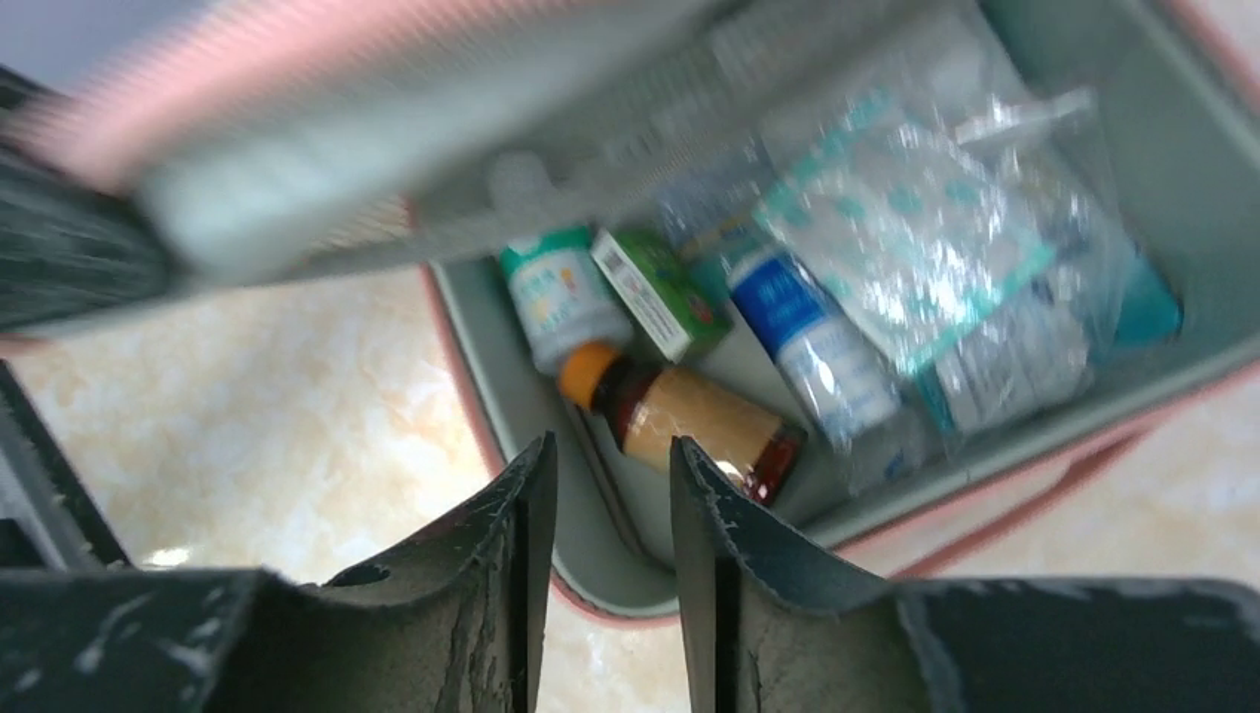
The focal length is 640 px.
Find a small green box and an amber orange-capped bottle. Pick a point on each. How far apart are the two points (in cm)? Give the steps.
Small green box: pixel (684, 326), depth ≈ 25.9 cm
Amber orange-capped bottle: pixel (658, 404), depth ≈ 24.8 cm
Difference across the image ≈ 3.3 cm
Depth difference = 25.9 - 24.8 = 1.1 cm
Total distance = sqrt(difference across the image^2 + depth difference^2) = sqrt(3.3^2 + 1.1^2) = 3.5 cm
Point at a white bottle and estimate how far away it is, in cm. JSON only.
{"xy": [571, 312], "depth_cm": 26.7}
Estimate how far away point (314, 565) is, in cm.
34.6
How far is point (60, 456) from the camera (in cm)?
42.0
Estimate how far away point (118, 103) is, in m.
0.079
